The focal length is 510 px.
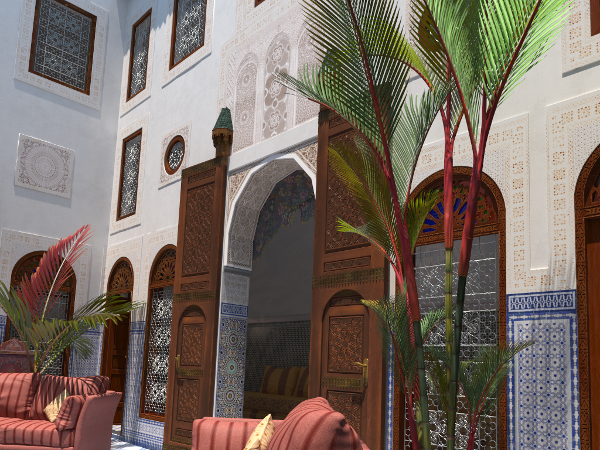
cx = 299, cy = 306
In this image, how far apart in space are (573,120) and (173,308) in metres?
3.29

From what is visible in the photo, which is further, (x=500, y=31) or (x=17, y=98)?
(x=17, y=98)

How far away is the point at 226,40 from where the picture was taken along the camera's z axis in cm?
456

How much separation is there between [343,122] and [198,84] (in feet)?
7.06

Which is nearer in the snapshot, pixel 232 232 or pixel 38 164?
pixel 232 232

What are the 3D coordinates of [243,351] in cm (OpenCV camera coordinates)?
(-47, 38, 428)

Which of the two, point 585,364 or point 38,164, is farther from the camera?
point 38,164

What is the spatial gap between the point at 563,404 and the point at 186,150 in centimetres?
390

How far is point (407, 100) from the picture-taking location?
3.04 meters

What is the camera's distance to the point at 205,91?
186 inches

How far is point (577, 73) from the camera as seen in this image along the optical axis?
2.36 metres

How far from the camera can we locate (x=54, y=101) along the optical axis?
18.2 feet

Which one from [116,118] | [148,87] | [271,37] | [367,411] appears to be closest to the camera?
[367,411]

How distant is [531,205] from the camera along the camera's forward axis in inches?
96.3

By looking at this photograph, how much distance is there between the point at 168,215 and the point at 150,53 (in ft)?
6.71

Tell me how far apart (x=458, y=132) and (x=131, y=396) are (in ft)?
12.7

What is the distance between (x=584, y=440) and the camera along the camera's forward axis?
7.12ft

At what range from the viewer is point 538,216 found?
241 cm

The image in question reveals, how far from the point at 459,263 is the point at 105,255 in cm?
494

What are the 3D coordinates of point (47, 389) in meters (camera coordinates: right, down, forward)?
(-1.98, 0.66, 4.01)

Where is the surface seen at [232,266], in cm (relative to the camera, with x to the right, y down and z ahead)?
(-56, -32, 421)

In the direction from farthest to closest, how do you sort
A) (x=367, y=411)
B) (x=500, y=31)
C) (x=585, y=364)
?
(x=367, y=411) > (x=585, y=364) > (x=500, y=31)

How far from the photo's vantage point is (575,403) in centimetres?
221
